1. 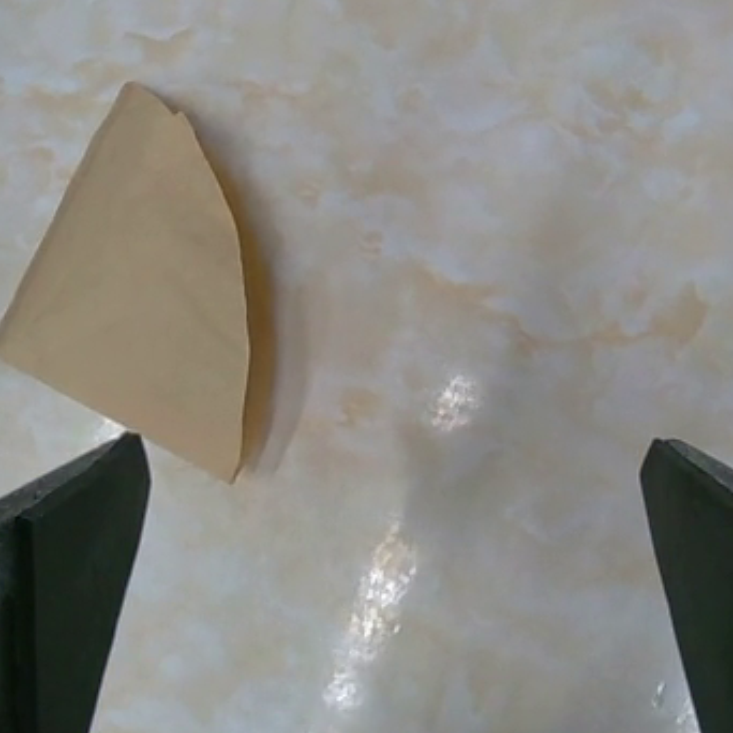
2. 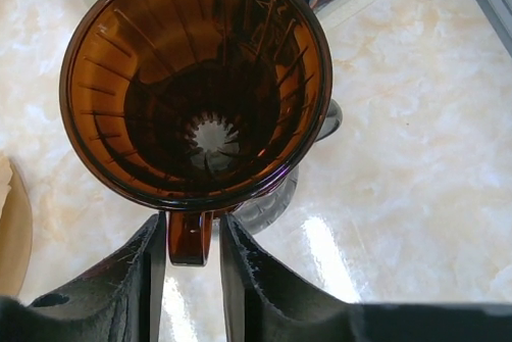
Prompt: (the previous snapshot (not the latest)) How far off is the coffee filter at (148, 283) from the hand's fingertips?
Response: 17.2 cm

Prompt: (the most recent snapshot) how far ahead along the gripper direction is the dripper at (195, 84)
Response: 8.1 cm

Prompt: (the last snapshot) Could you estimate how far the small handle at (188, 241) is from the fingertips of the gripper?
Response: 0.8 cm

